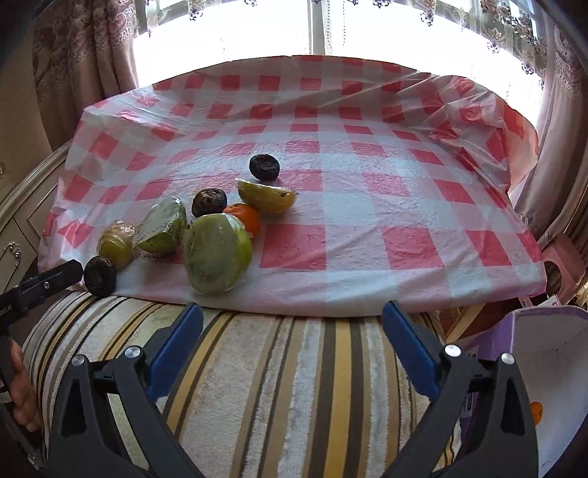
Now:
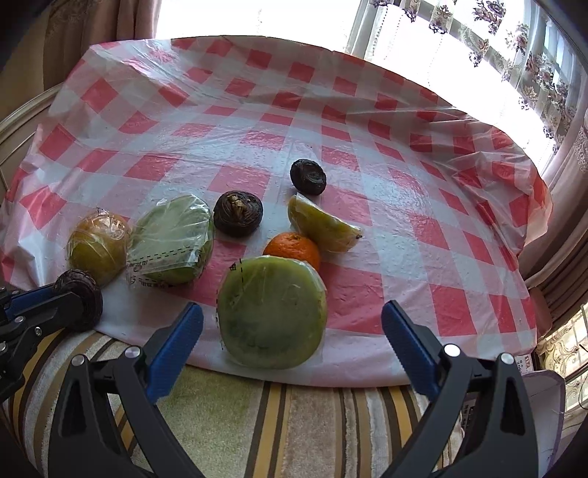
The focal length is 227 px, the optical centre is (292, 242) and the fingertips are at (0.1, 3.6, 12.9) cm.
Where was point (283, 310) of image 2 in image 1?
[216, 246]
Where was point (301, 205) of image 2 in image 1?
[239, 184]
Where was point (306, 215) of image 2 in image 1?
[243, 189]
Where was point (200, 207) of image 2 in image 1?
[175, 201]
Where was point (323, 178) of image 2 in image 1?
[275, 164]
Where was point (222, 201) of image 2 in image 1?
[196, 197]
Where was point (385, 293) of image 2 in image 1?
[327, 238]
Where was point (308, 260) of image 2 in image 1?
[238, 216]
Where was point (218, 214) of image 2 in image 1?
[194, 206]
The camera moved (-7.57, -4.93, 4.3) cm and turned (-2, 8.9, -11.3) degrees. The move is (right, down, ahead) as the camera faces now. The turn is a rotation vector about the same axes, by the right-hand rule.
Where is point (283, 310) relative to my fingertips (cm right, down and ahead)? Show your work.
Match in image 1: (216, 246)
Lens distortion: small
Corrected for the turn = (216, 246) rotated by (2, -8.9, 11.3) degrees = (176, 218)
Shift in x = 176 - 283 = -107 px
Pixels from centre = 176 - 292 = -116 px
Depth = (focal length * move right - pixels from centre * move ahead) / shift = (227 * (-7.57) - (-116) * 4.3) / (-107) = (-1718.39 - (-498.8)) / (-107) = -1219.59 / (-107) = 11.4 cm
Right of the camera = (x - centre x) * depth / focal length = (283 - 292) * 11.4 / 227 = -0.5 cm
Down from the camera = (y - centre y) * depth / focal length = (310 - 242) * 11.4 / 227 = 3.4 cm
Offset = (right, down, depth) - fingertips = (-0.5, 3.4, 11.4) - (0.1, 3.6, 12.9) = (-0.6, -0.2, -1.5) cm
Between the fingers? yes
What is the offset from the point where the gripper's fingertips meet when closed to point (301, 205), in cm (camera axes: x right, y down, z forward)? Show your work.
Match in image 1: (239, 184)
Lens distortion: small
Corrected for the turn = (239, 184) rotated by (2, -8.9, 11.3) degrees = (214, 159)
Shift in x = 214 - 301 = -87 px
Pixels from centre = 214 - 292 = -78 px
Depth = (focal length * move right - pixels from centre * move ahead) / shift = (227 * (-7.57) - (-78) * 4.3) / (-87) = (-1718.39 - (-335.4)) / (-87) = -1382.99 / (-87) = 15.9 cm
Right of the camera = (x - centre x) * depth / focal length = (301 - 292) * 15.9 / 227 = 0.6 cm
Down from the camera = (y - centre y) * depth / focal length = (205 - 242) * 15.9 / 227 = -2.6 cm
Offset = (right, down, depth) - fingertips = (0.6, -2.6, 15.9) - (0.1, 3.6, 12.9) = (0.5, -6.2, 3.0) cm
Between the fingers? no
